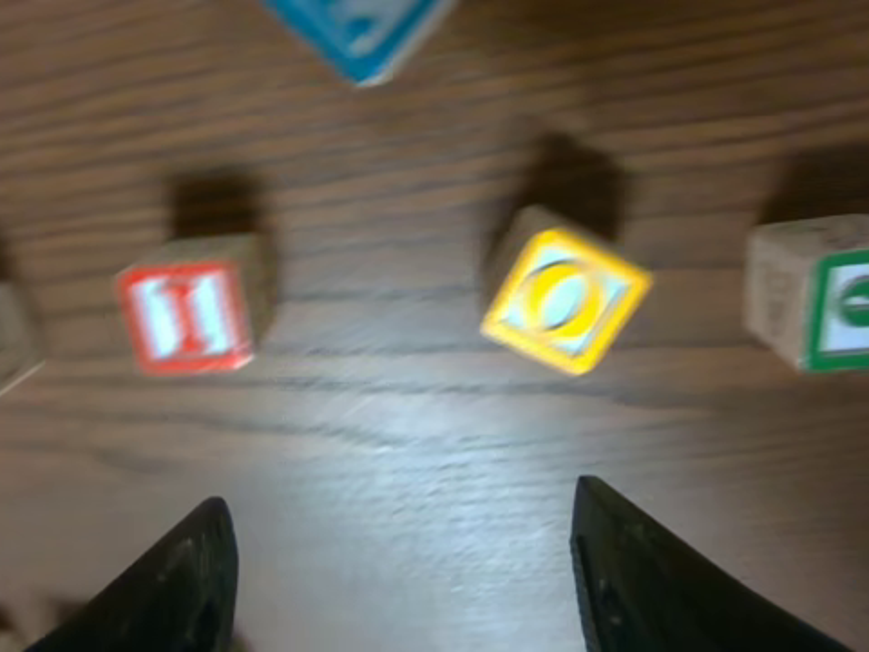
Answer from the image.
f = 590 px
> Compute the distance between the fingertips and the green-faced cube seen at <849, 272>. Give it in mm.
121 millimetres
